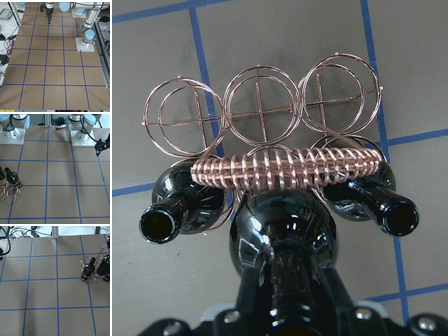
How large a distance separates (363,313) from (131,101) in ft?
1.441

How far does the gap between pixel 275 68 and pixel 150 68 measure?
0.175 meters

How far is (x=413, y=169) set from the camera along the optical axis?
0.489m

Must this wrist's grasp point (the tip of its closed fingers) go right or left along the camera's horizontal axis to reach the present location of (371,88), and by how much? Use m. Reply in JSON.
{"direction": "right", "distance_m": 0.127}

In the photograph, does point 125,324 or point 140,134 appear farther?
point 125,324

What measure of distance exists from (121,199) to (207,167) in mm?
375

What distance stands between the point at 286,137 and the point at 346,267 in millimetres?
222

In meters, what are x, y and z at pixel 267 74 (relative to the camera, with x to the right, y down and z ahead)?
(-0.018, -0.132, 0.457)

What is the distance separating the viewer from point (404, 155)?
485mm

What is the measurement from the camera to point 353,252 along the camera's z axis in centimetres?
50.0

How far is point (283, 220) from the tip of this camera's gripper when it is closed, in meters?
0.043

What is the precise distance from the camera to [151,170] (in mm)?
466

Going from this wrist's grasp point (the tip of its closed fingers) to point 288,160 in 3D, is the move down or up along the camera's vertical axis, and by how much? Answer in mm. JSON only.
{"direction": "up", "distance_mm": 62}

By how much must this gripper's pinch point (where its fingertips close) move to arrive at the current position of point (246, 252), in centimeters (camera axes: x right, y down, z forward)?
(-2.5, -0.8, 3.4)

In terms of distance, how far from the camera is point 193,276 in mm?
491

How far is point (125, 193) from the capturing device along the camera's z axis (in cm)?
46.8

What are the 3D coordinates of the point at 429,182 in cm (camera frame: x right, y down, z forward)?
(22.3, 2.1, 49.2)

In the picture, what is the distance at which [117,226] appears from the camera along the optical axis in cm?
47.4

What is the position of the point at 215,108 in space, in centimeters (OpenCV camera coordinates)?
(-9.3, -8.6, 45.9)

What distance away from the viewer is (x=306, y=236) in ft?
0.622

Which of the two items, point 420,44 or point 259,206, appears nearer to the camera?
point 259,206

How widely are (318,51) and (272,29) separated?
71mm

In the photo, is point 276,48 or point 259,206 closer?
point 259,206

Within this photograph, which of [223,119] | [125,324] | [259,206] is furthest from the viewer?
[125,324]

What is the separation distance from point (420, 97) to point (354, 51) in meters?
0.117

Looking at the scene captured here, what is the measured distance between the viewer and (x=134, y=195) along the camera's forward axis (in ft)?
1.539

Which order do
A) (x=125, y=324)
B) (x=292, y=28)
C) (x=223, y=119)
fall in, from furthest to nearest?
(x=125, y=324)
(x=292, y=28)
(x=223, y=119)
